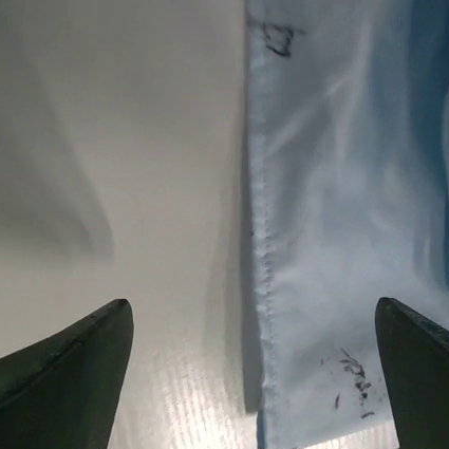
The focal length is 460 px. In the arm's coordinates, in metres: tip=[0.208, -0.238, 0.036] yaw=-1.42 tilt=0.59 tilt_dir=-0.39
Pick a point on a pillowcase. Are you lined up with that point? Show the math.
Pillowcase: at (359, 211)
Spot straight below the gripper: (229, 273)
Error right in the picture ≈ 0.053 m
Error up in the picture ≈ 0.020 m
Picture right, in the arm's axes = (cos(yaw), sin(yaw)) = (cos(-1.42), sin(-1.42)) = (0.150, -0.989)
Picture up, in the arm's axes = (-sin(yaw), cos(yaw)) = (0.989, 0.150)
Move = error right · picture right + error up · picture up = 0.053 · (0.150, -0.989) + 0.020 · (0.989, 0.150) = (0.028, -0.049) m
Goal = tip + move = (0.208, -0.238) + (0.028, -0.049) = (0.236, -0.287) m
Distance to move = √(0.028² + (-0.049)²) = 0.056 m
Lined up (within 0.02 m)? 0.056 ≥ 0.02, so no
